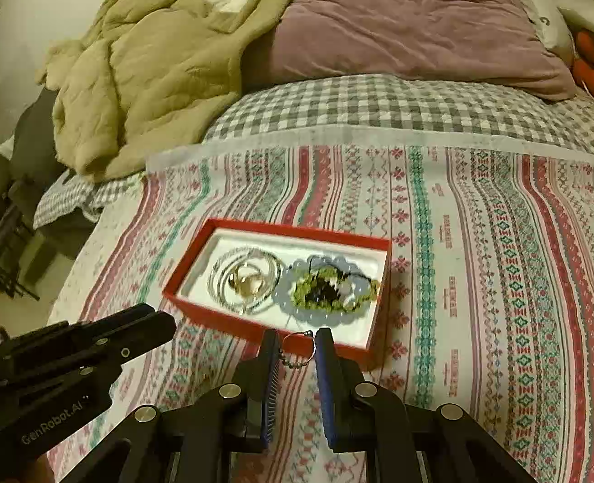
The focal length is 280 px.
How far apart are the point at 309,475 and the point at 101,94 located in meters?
0.852

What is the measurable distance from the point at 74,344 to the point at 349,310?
0.610 ft

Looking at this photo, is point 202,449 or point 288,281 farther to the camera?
point 288,281

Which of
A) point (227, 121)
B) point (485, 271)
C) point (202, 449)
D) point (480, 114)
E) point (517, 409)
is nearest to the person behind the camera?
point (202, 449)

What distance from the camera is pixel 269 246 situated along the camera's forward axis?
26.1 centimetres

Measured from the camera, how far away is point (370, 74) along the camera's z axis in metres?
0.472

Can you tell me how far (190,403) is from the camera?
0.695ft

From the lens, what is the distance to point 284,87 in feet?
1.687

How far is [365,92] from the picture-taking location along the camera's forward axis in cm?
41.5

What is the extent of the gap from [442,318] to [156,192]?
0.486m

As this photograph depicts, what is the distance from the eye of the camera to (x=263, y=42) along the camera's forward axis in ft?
1.686

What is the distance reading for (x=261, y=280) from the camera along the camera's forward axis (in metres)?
0.238

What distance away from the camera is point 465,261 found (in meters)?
0.237

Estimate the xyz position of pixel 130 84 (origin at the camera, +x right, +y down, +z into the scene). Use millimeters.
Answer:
(-446, -439, 579)

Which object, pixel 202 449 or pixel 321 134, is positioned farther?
pixel 321 134

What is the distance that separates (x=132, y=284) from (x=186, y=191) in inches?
7.36

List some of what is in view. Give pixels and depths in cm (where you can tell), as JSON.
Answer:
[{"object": "red jewelry box", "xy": [224, 321], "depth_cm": 21.3}, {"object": "ball chain", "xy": [298, 348]}, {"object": "checked bedsheet", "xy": [389, 103], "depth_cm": 38.1}, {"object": "purple pillow", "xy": [410, 22]}, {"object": "beige blanket", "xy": [137, 72], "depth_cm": 57.5}]

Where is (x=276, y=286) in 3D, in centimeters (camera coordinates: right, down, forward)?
(-1.7, 3.7, 22.8)
